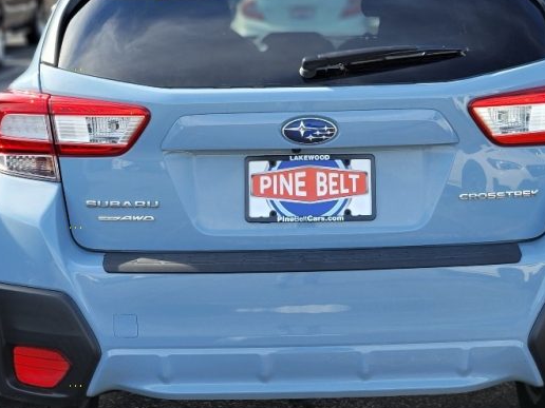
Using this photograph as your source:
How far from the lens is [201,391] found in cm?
306

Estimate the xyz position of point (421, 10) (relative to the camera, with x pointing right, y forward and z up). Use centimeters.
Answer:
(45, 326, 59)

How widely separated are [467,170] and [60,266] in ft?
3.80

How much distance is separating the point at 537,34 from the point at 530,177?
18.1 inches

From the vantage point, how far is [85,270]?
3.01m

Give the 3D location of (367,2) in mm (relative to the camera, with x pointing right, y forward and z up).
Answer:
(294, 3367, 627)

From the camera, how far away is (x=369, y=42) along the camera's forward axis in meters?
3.16

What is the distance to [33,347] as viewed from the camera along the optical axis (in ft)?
10.2

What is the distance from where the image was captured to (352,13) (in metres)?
8.88

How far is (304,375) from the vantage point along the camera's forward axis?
3059mm

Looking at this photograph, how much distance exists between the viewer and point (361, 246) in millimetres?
3028

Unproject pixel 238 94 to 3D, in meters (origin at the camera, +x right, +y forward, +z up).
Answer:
(-0.09, 2.97, 0.30)

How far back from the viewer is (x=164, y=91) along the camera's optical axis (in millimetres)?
3001

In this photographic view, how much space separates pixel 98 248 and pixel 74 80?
480mm

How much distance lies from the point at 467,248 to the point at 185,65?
0.95 m

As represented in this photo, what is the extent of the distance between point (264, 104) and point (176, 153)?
0.91ft

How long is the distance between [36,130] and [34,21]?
15.2 meters

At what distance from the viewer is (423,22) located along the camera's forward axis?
3221mm
